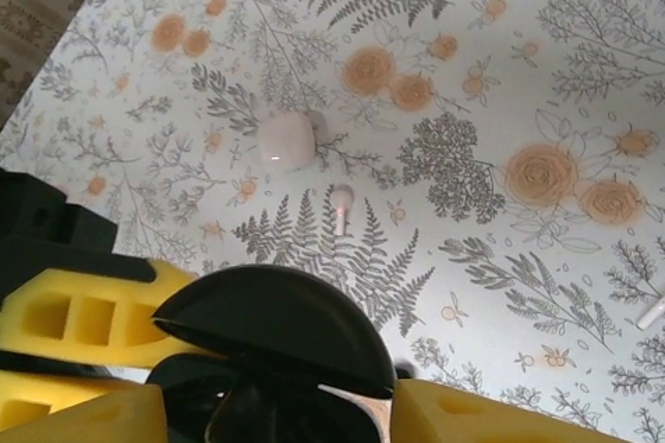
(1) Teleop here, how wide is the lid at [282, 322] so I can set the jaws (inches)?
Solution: About 0.7 inches
